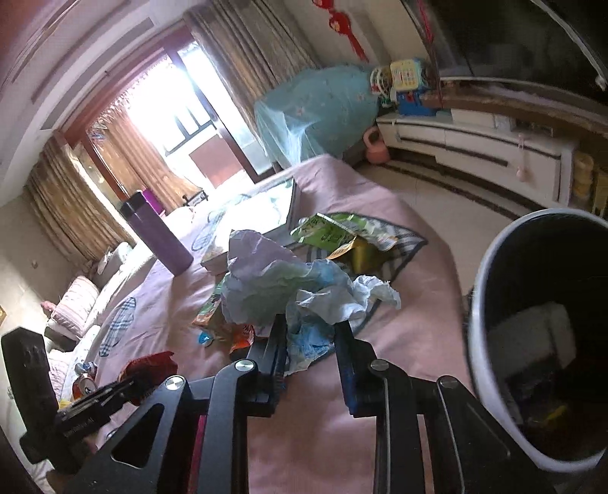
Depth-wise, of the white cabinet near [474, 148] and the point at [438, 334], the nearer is the point at [438, 334].
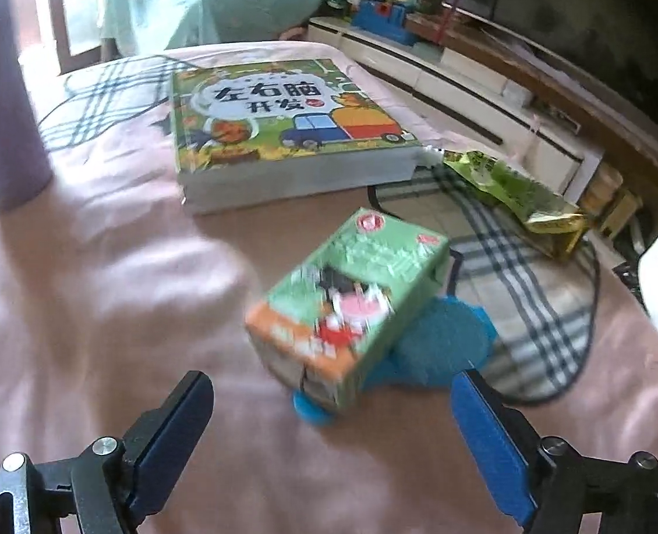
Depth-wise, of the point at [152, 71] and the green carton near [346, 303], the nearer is the green carton near [346, 303].
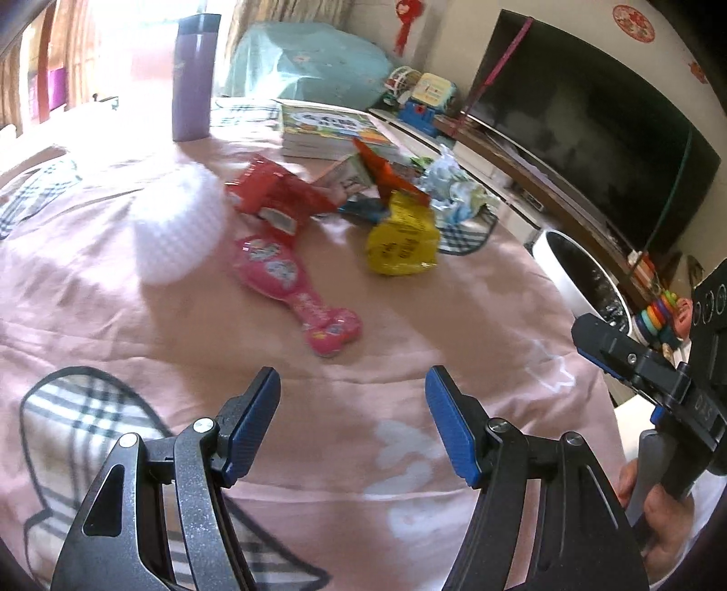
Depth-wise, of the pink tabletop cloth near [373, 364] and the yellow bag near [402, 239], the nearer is the pink tabletop cloth.
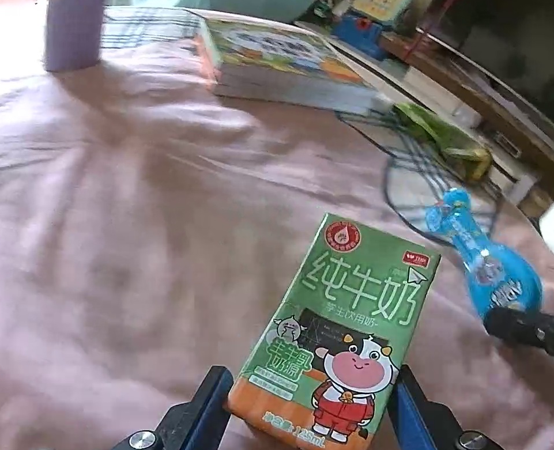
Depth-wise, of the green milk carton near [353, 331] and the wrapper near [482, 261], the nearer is the green milk carton.
